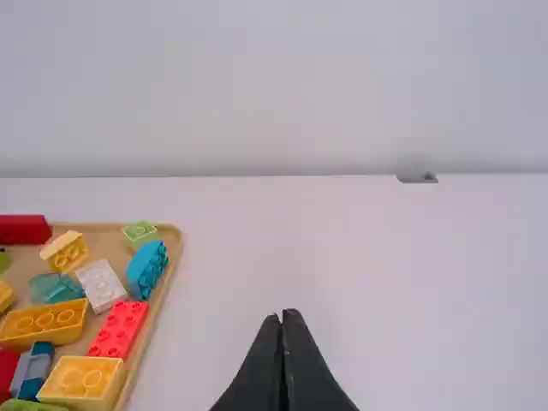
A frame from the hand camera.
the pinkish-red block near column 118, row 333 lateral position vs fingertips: Left 14.3 cm
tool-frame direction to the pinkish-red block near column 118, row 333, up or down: Down
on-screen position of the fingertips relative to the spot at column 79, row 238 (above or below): Below
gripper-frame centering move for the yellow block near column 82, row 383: Left 14.6 cm; down 14.9 cm
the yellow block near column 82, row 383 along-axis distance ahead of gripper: 9.1 cm
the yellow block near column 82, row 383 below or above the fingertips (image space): Below
